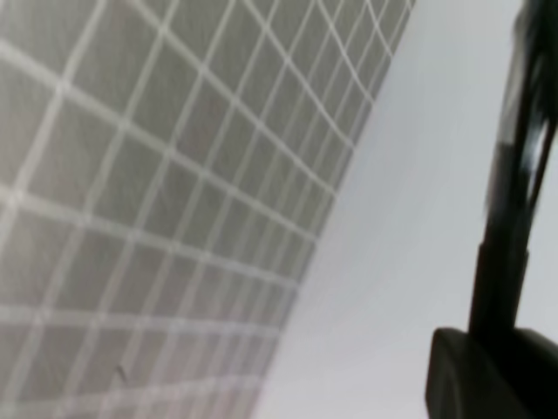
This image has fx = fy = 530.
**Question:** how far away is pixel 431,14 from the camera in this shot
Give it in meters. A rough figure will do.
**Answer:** About 0.59m.

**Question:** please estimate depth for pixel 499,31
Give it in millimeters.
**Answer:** About 559mm.

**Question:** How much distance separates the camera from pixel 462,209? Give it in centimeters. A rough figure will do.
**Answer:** About 53cm.

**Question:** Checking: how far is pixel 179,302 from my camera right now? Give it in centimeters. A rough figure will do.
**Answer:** About 41cm.

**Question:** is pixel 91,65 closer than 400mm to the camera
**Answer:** Yes.

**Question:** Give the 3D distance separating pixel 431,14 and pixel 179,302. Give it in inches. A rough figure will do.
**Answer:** About 17in.

